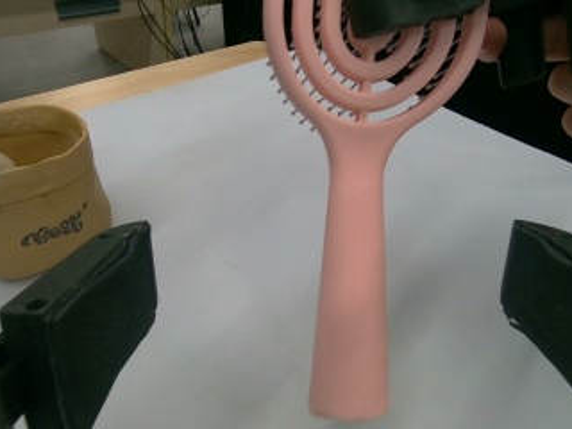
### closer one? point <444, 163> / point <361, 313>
Point <361, 313>

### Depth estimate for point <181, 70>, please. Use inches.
Approx. 20.2 in

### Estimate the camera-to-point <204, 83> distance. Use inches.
Approx. 18.1 in

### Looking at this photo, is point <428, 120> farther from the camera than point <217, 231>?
Yes

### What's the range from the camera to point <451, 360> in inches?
Approx. 9.0 in

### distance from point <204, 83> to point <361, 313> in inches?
Approx. 15.5 in

